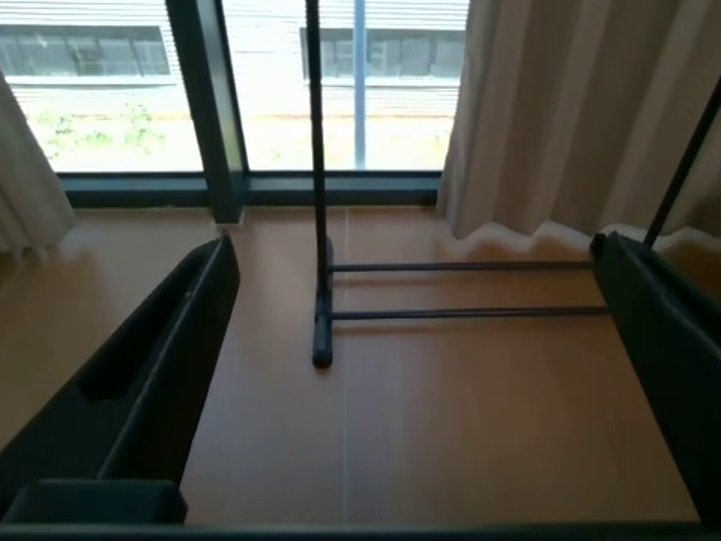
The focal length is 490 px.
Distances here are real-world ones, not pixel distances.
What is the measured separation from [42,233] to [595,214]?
145.2cm

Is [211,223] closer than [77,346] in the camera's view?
No

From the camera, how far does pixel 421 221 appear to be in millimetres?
1433

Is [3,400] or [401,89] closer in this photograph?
[3,400]

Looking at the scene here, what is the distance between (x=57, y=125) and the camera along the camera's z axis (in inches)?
55.45

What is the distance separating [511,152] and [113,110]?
3.526 feet

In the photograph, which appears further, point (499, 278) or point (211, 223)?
point (211, 223)

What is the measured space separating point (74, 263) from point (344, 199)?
737 mm

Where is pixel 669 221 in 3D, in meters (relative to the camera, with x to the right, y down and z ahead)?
(0.842, -0.134, 1.302)

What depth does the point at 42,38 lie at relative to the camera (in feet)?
4.147

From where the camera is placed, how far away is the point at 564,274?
1261mm

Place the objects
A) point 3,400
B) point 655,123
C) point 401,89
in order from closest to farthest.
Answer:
point 3,400 < point 655,123 < point 401,89

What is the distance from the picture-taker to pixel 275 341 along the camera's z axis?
1.089 m

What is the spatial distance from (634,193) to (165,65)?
4.240 feet

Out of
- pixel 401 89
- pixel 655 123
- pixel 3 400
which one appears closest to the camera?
pixel 3 400

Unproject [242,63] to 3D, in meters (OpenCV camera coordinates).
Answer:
(-0.315, -0.553, 1.331)

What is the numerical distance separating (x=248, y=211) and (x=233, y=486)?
855 mm

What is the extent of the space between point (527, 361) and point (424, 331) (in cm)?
23.3

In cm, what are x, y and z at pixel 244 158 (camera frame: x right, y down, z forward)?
(-34.2, -33.0, 147.0)

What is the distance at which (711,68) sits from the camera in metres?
1.075

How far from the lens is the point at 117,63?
1.299 meters

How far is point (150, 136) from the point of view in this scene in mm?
1424

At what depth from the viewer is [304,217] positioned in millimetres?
1463
